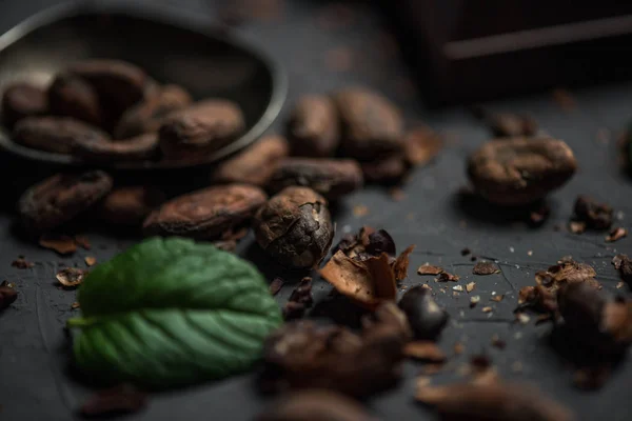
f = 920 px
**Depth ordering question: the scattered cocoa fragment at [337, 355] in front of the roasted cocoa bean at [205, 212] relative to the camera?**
yes

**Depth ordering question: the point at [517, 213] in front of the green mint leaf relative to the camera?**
no

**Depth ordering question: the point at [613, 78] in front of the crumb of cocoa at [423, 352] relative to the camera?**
no

